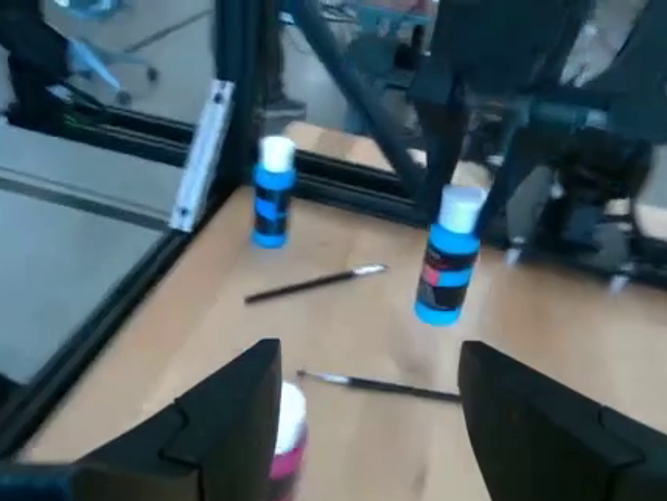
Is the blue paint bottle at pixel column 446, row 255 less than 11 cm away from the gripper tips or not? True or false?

false

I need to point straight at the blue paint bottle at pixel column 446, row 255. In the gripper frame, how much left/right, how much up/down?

6.3 cm right, 4.4 cm down

